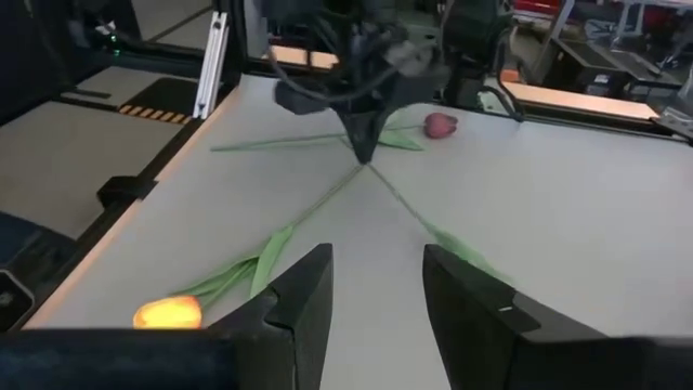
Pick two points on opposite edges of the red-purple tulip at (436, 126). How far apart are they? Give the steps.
Actual span ≈ 4.5 cm
Opposite edges: (423, 126), (456, 126)
Span in the image = 456 - 423 = 33 px
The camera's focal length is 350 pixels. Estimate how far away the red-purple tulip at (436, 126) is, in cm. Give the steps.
Depth = focal length * actual span / span in the image = 350 * 4.5 / 33 = 47.7 cm
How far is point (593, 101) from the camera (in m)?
0.626
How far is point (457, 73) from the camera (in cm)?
51.3
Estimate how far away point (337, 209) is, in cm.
37.1
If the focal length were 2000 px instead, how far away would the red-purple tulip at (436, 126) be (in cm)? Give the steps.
Depth = focal length * actual span / span in the image = 2000 * 4.5 / 33 = 272.7 cm
